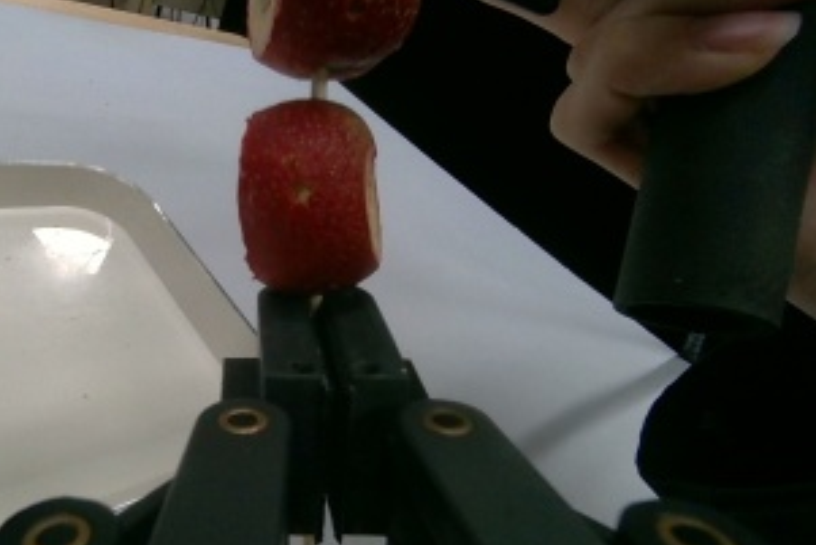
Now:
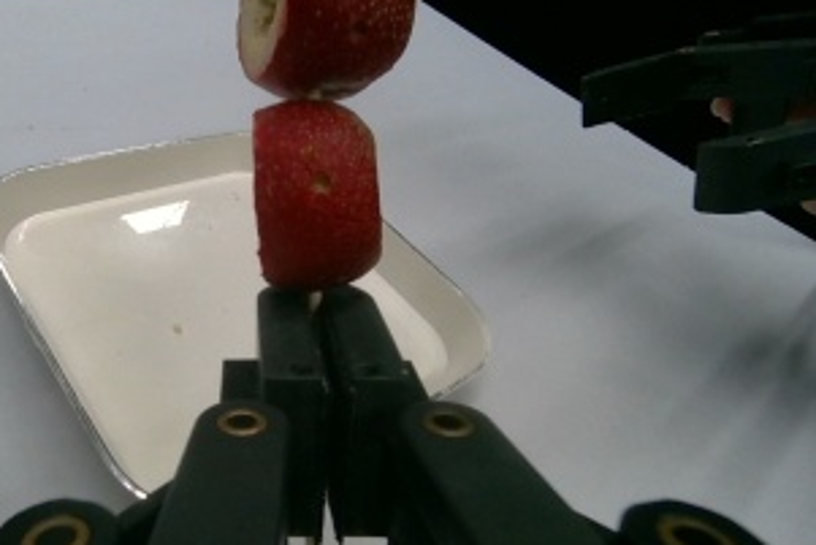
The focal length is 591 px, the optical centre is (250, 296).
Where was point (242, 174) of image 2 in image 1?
[58, 209]
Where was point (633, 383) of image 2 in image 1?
hidden
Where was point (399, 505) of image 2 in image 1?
on the gripper
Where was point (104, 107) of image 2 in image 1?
out of view
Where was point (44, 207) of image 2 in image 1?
out of view
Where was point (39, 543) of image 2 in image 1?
on the gripper
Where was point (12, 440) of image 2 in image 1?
out of view
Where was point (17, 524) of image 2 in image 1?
on the gripper
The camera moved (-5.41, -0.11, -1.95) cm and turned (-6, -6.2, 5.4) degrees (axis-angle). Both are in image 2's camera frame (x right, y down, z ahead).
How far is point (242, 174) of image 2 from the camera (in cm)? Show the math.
Match in image 1: (58, 209)
Lens distortion: small
Without the rotation = (58, 209) rotated by (6, 6.2, -5.4) degrees = (113, 164)
Disparity in x = 113 - 242 = -129 px
Pixels from centre = 113 - 250 = -137 px
Depth = (focal length × move right - pixels from centre × move ahead) / disparity = (591 × (-5.41) - (-137) × (-1.95)) / (-129) = (-3197.31 - 267.15) / (-129) = -3464.46 / (-129) = 26.9 cm
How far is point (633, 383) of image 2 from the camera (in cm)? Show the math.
Match in image 1: hidden, so can't triangulate
Depth ≈ 24.6 cm
